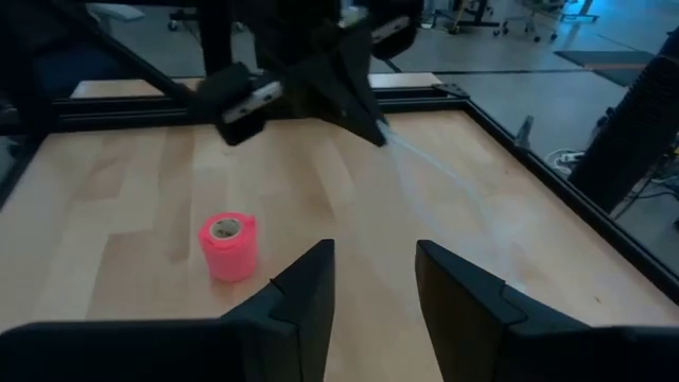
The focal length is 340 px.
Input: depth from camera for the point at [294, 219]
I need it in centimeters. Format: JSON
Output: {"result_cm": 43}
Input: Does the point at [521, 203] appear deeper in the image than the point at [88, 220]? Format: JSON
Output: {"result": true}
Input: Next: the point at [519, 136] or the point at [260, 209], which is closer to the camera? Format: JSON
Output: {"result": "point at [260, 209]"}
